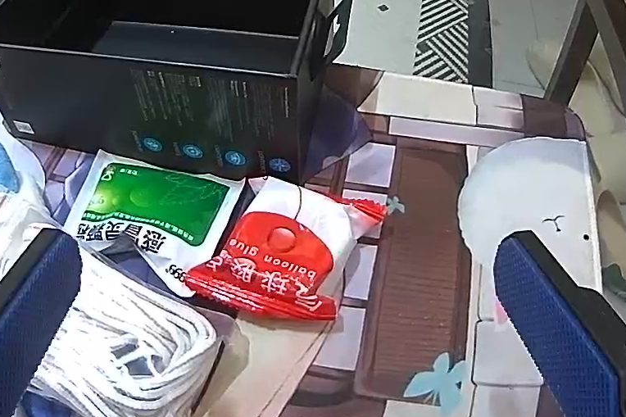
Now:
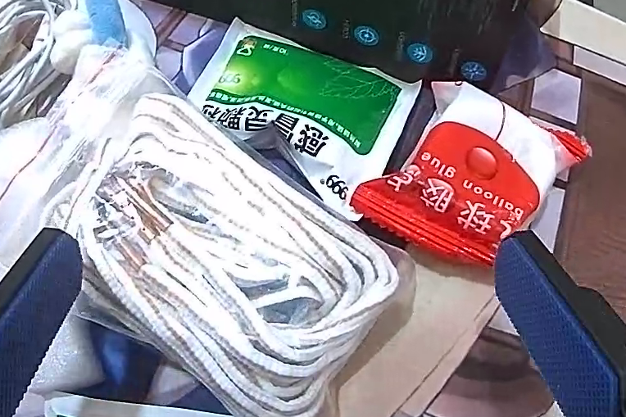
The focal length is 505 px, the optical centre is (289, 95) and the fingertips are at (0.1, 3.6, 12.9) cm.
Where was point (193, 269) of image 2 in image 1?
[70, 342]
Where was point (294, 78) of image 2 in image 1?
[141, 194]
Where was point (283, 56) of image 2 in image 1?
[135, 176]
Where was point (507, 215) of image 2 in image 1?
[301, 277]
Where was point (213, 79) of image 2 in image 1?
[85, 202]
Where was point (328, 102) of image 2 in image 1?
[166, 210]
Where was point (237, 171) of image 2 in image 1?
[91, 273]
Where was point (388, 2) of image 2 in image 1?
[197, 126]
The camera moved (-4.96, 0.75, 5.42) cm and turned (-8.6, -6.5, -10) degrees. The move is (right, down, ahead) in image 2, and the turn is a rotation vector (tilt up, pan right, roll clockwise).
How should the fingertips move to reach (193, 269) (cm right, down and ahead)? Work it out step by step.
Match in image 1: (70, 342)
Lens distortion: too large to triangulate
Depth by eye ≈ 12.2 cm
Right of the camera ≈ -2.5 cm
Down from the camera ≈ 4.5 cm
From the fingertips = (right, down, depth) - fingertips = (-2.5, 4.5, 12.2) - (0.1, 3.6, 12.9) = (-2.6, 0.9, -0.7) cm
Would closing now pinch that exact spot? maybe
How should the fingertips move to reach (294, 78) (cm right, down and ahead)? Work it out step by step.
Match in image 1: (141, 194)
Lens distortion: too large to triangulate
Depth by eye ≈ 18.8 cm
Right of the camera = (x - centre x) * depth / focal length = (294 - 289) * 18.8 / 505 = 0.2 cm
Down from the camera = (y - centre y) * depth / focal length = (78 - 95) * 18.8 / 505 = -0.6 cm
From the fingertips = (right, down, depth) - fingertips = (0.2, -0.6, 18.8) - (0.1, 3.6, 12.9) = (0.1, -4.2, 5.9) cm
Would closing now pinch that exact spot? no
